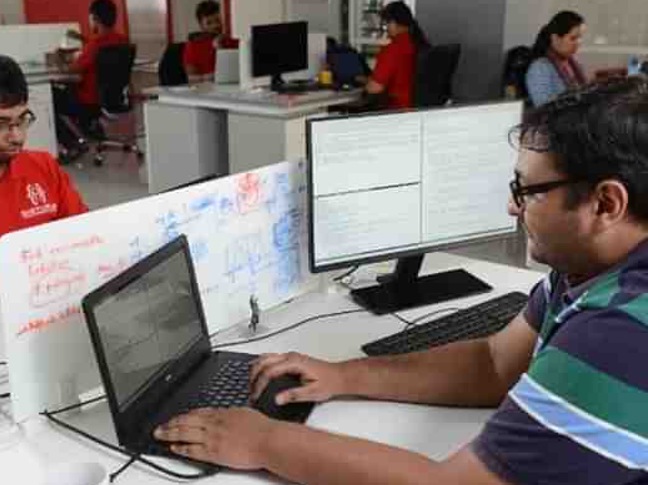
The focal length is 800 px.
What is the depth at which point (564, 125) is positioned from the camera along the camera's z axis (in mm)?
992

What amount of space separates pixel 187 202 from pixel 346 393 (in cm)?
47

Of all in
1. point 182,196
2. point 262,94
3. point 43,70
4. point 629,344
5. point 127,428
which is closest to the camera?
point 629,344

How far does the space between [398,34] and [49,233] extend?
4.30 m

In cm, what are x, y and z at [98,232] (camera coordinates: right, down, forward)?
(-38, -2, 133)

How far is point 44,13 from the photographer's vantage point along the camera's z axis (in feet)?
30.1

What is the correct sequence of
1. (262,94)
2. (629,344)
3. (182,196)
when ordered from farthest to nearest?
(262,94) → (182,196) → (629,344)

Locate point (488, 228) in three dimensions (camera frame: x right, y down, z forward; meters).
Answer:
(0.38, -0.03, 1.87)

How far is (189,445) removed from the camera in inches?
45.9

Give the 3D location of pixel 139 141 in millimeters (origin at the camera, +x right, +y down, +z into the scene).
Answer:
(-1595, -873, 6889)

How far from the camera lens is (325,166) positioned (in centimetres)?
165

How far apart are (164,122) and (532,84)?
7.49ft

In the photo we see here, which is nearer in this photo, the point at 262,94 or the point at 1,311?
the point at 1,311

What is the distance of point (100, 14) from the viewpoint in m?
6.15

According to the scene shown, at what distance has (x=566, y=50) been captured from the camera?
15.6 ft

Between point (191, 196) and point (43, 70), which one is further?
point (43, 70)

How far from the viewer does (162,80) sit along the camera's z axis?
6110 millimetres

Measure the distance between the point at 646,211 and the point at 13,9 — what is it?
9.54m

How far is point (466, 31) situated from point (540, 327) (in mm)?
4257

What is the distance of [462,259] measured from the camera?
2.10 m

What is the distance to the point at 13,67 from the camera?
2.06 m

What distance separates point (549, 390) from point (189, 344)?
71 centimetres
